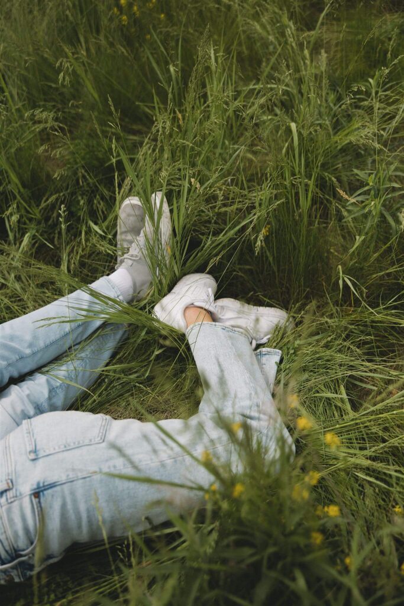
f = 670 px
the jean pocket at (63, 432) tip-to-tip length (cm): 16.2
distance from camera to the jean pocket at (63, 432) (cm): 129.0
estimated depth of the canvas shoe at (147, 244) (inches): 60.3
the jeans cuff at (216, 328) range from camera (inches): 58.6
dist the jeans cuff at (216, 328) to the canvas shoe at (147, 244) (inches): 9.8
